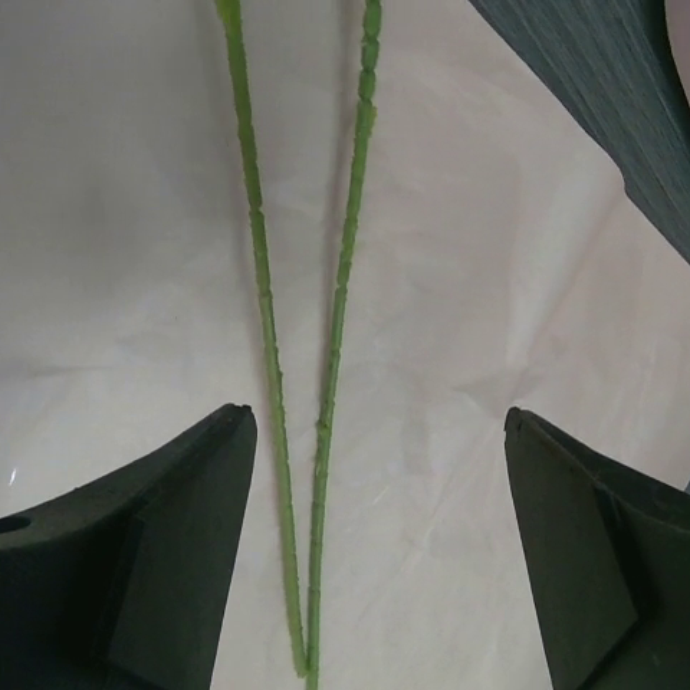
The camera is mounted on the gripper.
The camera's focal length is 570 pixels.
(1) Which side would I find the paper @ 94,316 on relative to my fingers, left or right?
Solution: With respect to the fingers, the paper @ 94,316 is located on the left.
(2) How long is a straight line from the fingertips to the stem @ 365,118?
Solution: Distance from the fingertips to the stem @ 365,118: 11.2 centimetres.
(3) Would a 2.9 centimetres advance of the TCP along its approach vector fall short of the paper @ 94,316? Return a boolean.
Solution: True
